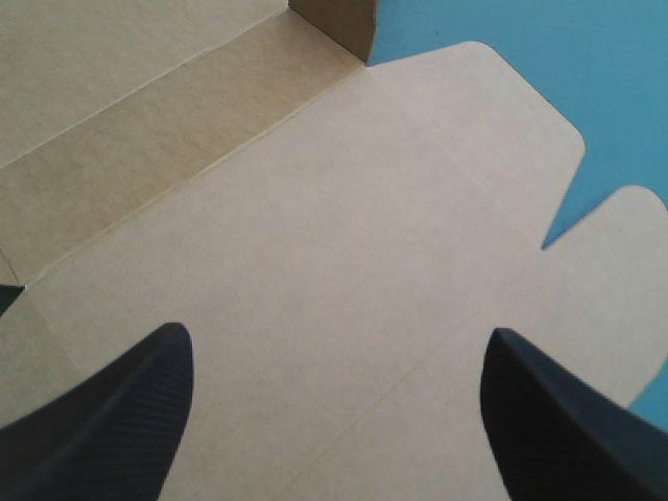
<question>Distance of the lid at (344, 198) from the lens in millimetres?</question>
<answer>Around 367 millimeters.</answer>
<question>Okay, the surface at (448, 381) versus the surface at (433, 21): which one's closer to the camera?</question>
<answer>That would be the surface at (448, 381).</answer>
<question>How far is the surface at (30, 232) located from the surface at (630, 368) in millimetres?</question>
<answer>That's roughly 398 millimeters.</answer>
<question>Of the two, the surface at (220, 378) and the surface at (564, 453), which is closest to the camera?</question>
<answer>Going with the surface at (564, 453).</answer>
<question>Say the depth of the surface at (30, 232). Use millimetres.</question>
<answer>That's 341 millimeters.</answer>
